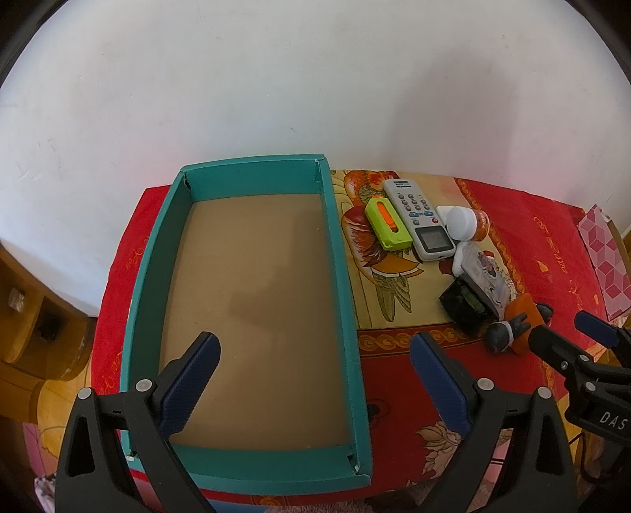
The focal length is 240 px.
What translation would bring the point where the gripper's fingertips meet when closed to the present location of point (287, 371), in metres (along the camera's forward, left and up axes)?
(0.040, 0.021, -0.047)

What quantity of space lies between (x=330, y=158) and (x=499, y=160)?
288 millimetres

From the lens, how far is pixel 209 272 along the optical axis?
0.218 meters

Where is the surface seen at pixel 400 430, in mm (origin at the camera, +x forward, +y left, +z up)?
(150, -67, -132)

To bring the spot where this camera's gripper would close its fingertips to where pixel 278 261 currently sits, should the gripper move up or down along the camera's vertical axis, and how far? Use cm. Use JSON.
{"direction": "up", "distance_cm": 3.7}

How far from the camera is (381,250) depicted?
0.806ft

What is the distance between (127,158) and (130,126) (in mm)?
54

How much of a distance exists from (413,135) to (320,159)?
145 millimetres

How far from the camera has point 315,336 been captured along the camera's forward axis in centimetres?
18.7

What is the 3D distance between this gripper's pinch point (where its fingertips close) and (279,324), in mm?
68

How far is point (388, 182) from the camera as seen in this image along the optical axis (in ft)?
0.953

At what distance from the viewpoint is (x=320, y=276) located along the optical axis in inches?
8.52

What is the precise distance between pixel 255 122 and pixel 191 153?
0.105 m

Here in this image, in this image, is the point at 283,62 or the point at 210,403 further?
the point at 283,62

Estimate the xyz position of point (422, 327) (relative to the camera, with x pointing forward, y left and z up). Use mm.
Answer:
(199, -97, -58)

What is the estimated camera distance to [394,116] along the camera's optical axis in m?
0.265

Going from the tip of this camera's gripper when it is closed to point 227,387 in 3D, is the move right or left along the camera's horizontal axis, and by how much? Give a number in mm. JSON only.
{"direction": "left", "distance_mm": 69}

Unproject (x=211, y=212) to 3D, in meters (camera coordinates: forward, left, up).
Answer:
(0.264, 0.123, 0.060)

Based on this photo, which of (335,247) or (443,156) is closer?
(335,247)

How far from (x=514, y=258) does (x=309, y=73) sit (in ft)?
1.169

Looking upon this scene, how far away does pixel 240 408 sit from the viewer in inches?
6.10

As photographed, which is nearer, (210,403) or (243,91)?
(210,403)

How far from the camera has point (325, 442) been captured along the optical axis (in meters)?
0.144

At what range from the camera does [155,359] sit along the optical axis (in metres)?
0.166

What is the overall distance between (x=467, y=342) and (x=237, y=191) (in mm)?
300
